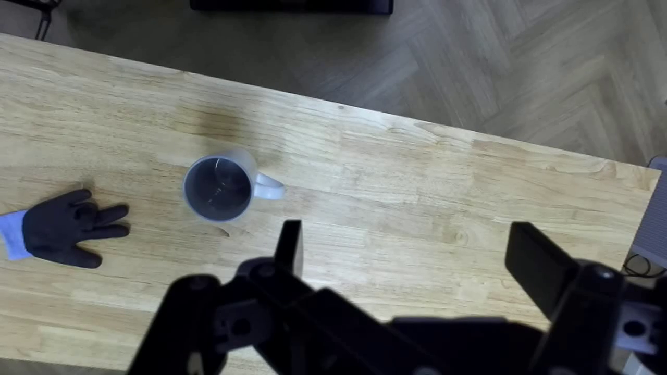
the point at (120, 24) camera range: 1140 mm
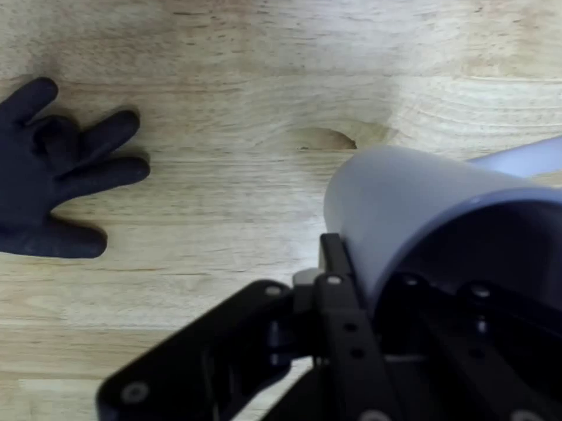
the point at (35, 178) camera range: 296 mm
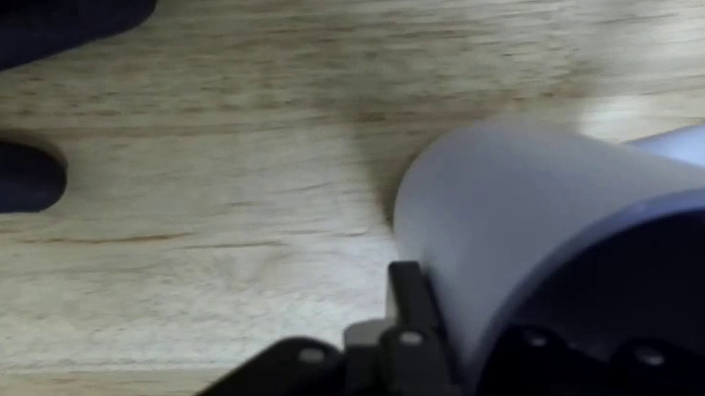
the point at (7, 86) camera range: 237 mm
